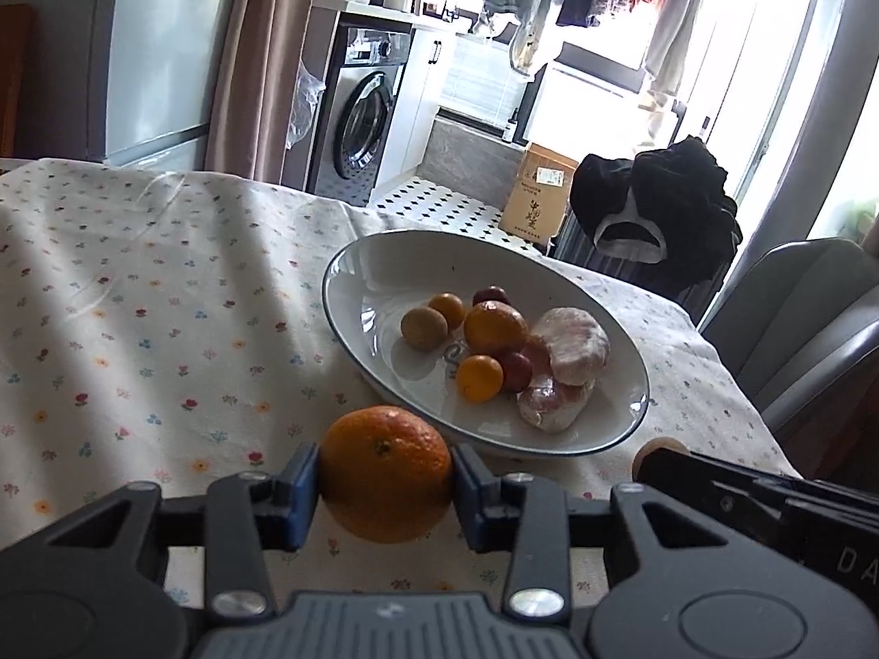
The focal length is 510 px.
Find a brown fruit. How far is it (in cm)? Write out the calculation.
Pixel: (424, 326)
Opposite edges: (420, 306), (429, 352)
Apparent size = √((429 - 420)² + (352 - 306)²) = 47 px
True size ≈ 2.7 cm
Depth = focal length · true size / apparent size = 510 · 2.7 / 47 = 29.3 cm
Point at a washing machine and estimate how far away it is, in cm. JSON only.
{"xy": [365, 110], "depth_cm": 171.5}
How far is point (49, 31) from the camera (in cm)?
66.8
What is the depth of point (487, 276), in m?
0.36
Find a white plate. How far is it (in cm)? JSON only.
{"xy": [354, 274], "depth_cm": 30.3}
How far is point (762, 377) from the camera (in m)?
0.80
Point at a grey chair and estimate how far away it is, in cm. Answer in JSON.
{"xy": [817, 323], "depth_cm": 69.6}
